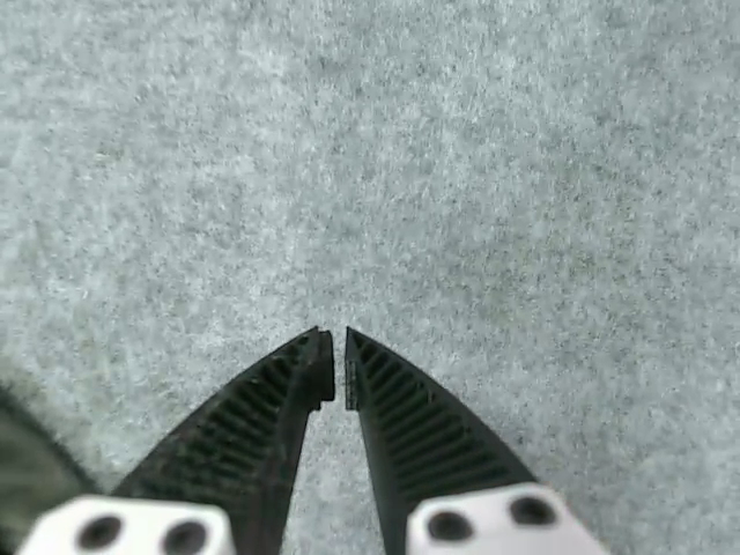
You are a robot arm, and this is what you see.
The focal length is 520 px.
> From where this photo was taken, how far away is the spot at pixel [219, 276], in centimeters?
17.5
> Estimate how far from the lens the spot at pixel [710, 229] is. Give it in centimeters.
18.6
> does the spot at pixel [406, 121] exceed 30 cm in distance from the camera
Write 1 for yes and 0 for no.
0
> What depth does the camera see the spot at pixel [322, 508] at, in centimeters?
18.2
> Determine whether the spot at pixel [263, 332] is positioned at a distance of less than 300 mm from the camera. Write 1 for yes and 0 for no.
1
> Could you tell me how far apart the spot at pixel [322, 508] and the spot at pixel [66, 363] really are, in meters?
0.098
